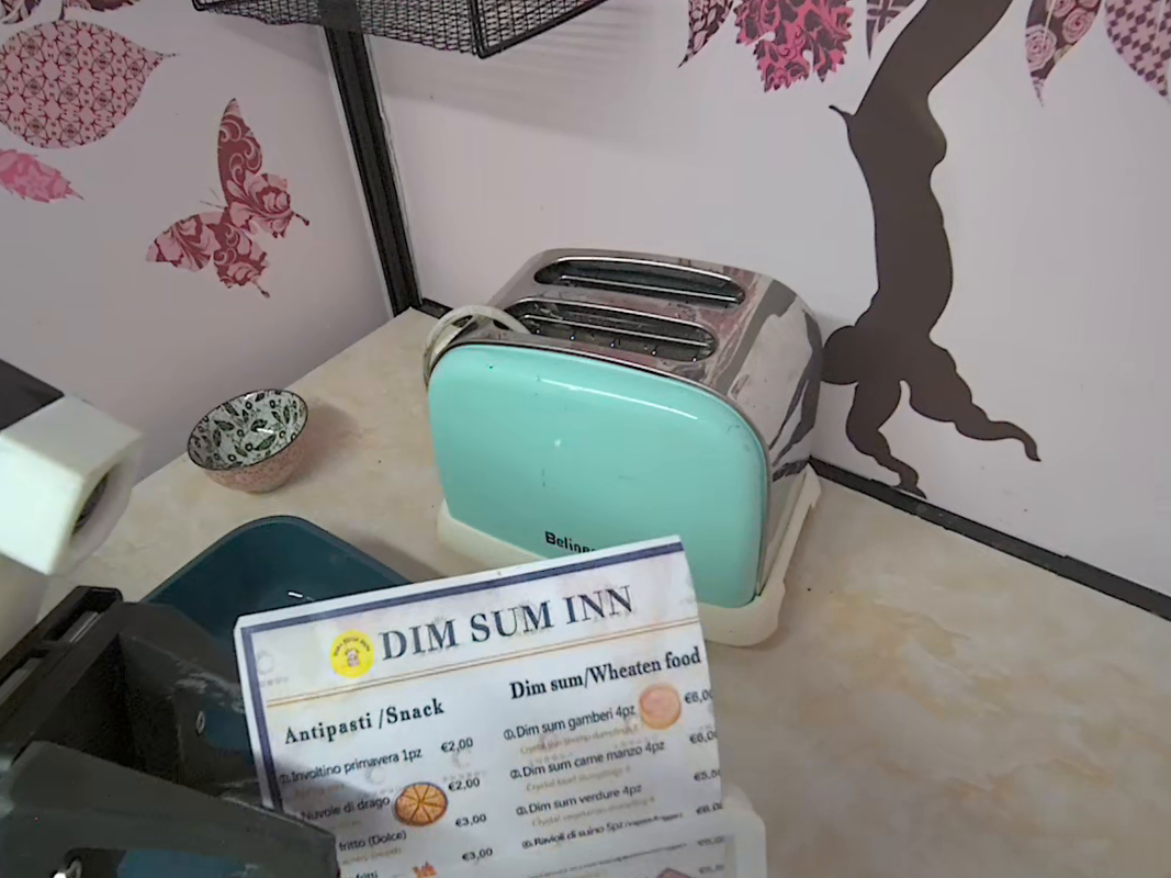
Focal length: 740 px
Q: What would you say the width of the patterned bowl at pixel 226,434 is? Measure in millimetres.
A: 110 mm
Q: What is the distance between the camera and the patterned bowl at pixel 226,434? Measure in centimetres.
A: 74.8 cm
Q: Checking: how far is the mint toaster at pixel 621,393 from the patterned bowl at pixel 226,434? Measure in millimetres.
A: 461 mm
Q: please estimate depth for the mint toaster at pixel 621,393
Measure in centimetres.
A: 44.6 cm
